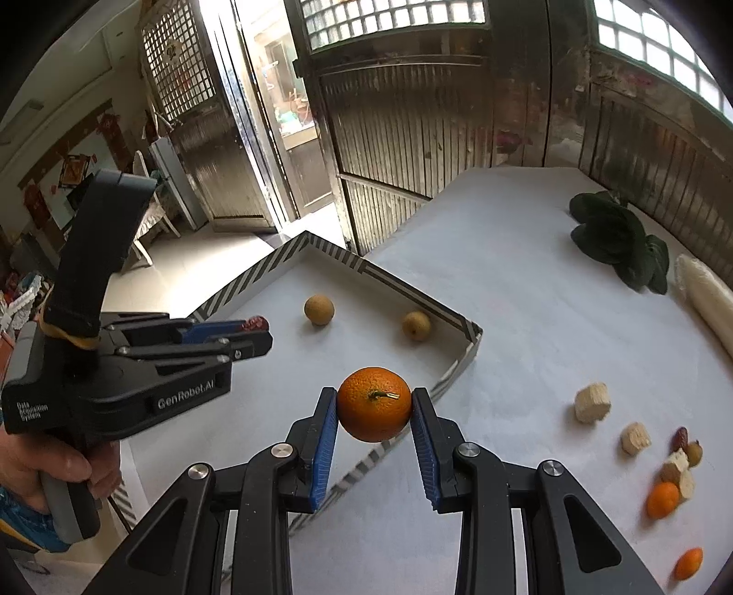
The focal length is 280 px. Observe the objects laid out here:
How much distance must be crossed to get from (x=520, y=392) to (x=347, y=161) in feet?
3.27

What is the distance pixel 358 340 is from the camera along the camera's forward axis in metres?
0.24

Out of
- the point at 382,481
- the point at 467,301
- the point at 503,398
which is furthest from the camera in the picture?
the point at 467,301

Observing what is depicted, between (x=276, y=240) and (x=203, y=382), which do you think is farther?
(x=276, y=240)

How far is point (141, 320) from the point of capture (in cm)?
14.3

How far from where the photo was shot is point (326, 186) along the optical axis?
1.92 meters

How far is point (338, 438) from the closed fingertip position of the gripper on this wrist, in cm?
8.3

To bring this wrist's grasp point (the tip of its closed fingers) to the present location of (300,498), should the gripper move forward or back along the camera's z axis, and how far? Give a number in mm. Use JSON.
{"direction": "back", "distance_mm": 65}

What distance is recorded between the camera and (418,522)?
0.15 m

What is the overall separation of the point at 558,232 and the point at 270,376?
0.38 meters

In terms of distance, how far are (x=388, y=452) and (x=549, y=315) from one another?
192 mm

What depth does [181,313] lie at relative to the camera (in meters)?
1.53

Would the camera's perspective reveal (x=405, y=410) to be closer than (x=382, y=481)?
Yes

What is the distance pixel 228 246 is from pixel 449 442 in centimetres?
220.8

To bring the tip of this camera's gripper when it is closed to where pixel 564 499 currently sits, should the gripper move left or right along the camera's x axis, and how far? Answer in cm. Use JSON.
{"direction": "right", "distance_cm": 5.1}

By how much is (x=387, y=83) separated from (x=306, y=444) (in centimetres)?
82.8

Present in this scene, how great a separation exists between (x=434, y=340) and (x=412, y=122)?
666 millimetres

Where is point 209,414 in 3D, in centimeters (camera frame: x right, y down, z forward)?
(-14.5, 8.2, 21.9)

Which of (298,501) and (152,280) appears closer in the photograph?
(298,501)

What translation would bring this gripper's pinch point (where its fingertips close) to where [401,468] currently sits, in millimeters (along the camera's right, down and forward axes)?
(21, 62, 47)

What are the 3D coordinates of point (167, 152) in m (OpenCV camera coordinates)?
(-1.655, -1.423, 1.556)

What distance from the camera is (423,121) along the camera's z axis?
57.2 cm

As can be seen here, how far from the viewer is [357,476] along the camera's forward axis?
6.42 inches

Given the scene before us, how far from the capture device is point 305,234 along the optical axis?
304mm

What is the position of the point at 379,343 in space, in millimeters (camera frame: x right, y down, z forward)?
(9, 15, 239)

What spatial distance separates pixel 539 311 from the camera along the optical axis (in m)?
0.23

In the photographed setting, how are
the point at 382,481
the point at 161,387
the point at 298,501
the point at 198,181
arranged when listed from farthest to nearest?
the point at 198,181
the point at 382,481
the point at 161,387
the point at 298,501
